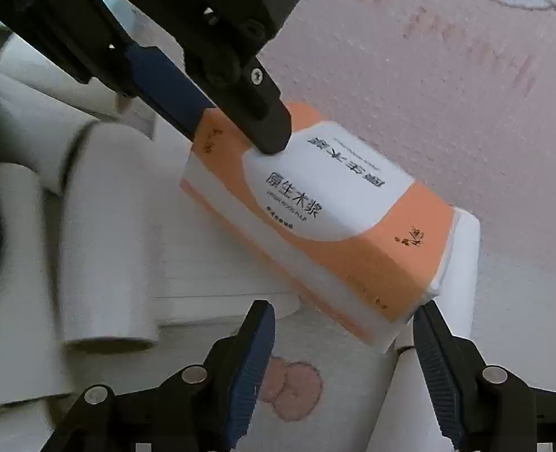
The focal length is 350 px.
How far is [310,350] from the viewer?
0.205 meters

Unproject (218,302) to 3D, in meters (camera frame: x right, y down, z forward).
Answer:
(-0.035, 0.043, 0.193)

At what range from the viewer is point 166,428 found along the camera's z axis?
62mm

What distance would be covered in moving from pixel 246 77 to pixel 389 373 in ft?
0.667

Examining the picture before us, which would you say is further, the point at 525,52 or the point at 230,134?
the point at 525,52

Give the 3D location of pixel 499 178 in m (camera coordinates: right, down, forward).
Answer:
(0.175, -0.038, 0.233)

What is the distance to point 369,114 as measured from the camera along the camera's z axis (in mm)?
226

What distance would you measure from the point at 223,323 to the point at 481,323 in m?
0.229

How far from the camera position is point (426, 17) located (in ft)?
0.617

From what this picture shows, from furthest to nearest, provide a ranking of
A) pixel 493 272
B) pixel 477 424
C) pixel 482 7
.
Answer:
pixel 493 272 → pixel 482 7 → pixel 477 424

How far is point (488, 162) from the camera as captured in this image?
229 millimetres

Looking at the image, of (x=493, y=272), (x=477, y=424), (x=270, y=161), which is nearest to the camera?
(x=477, y=424)

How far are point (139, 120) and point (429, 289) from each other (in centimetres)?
20.0

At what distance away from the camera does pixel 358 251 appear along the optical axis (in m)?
0.118

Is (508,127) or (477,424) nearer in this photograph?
(477,424)

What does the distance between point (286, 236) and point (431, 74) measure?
0.167 meters

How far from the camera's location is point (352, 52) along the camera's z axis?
209mm

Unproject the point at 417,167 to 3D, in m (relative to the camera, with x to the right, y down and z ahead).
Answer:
(0.103, -0.043, 0.239)

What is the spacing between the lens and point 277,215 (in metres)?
0.131

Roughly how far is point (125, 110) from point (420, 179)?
218 millimetres

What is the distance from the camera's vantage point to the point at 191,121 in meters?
0.142

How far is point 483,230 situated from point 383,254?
196 mm
